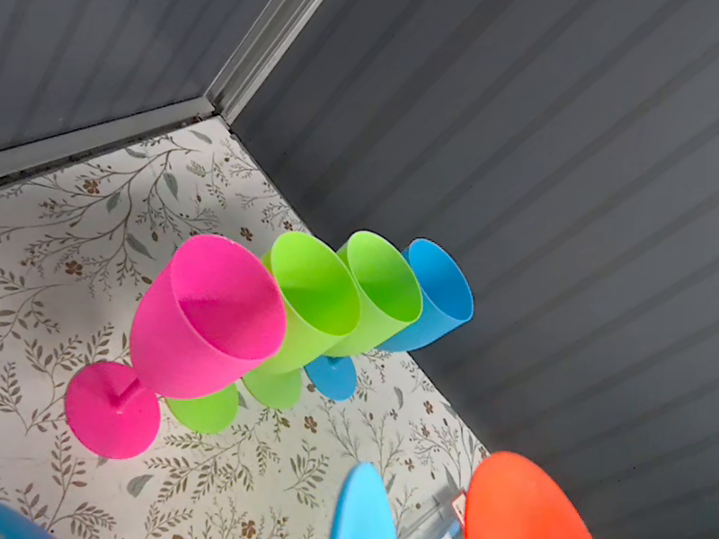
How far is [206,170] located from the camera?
682 millimetres

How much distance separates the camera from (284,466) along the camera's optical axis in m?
0.537

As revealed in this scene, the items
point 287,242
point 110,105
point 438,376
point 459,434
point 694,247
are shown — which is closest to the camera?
point 287,242

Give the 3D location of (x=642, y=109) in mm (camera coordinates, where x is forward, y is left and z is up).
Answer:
(640, -285, 151)

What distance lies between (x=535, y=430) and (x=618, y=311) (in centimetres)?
19.4

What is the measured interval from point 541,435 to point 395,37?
1.668 ft

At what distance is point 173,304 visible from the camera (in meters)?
0.335

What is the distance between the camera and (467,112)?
70.6 cm

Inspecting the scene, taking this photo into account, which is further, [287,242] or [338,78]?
[338,78]

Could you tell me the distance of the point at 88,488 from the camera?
1.336 feet

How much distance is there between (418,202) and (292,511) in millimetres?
394

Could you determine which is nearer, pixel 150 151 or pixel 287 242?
pixel 287 242

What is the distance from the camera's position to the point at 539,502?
211mm

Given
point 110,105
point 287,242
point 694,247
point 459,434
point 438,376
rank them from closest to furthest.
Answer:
point 287,242 < point 110,105 < point 694,247 < point 459,434 < point 438,376

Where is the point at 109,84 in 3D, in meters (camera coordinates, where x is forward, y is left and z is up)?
(0.587, 0.247, 0.169)

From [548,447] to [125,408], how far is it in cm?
57.8

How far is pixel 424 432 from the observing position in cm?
70.4

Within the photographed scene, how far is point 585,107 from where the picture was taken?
65.9 centimetres

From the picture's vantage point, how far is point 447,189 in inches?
29.36

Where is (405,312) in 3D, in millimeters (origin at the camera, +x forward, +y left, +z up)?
(515, -38, -35)

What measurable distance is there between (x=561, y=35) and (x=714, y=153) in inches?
7.35

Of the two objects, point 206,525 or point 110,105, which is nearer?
point 206,525

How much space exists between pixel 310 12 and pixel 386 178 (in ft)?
0.674
